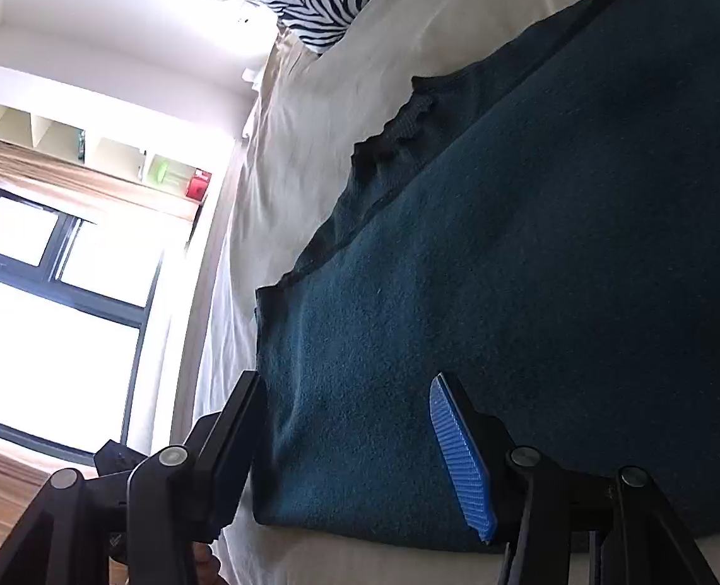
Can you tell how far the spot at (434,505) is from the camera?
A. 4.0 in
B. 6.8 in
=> B
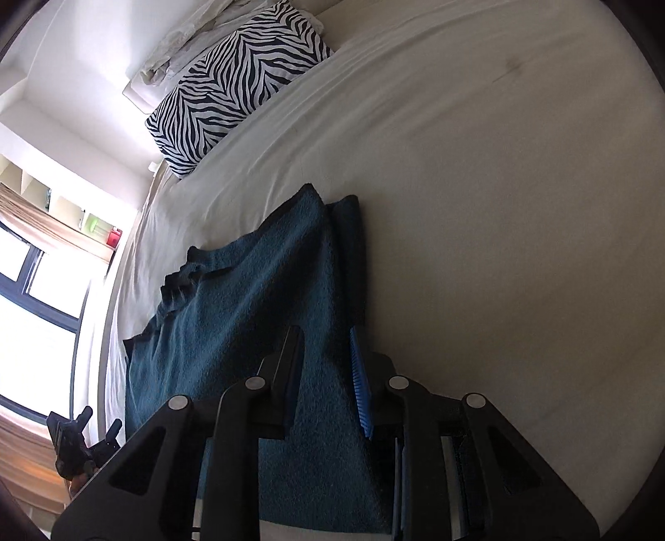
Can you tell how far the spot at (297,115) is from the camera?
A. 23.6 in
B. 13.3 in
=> B
